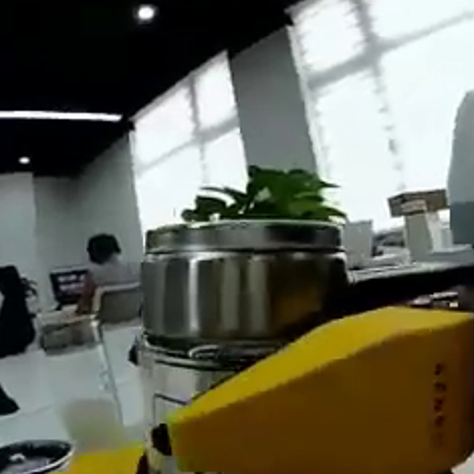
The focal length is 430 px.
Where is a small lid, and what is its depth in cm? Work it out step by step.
Pixel: (243, 232)
Edges: (148, 237), (339, 235)
Size in pixels = sqrt((339 - 148)**2 + (237 - 235)**2) = 191 px
Physical size ~ 3.7 cm
Distance = focal length * physical size / size in pixels = 430 * 3.7 / 191 = 8.3 cm
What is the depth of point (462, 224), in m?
0.14
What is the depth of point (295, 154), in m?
2.87
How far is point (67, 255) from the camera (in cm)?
507.9
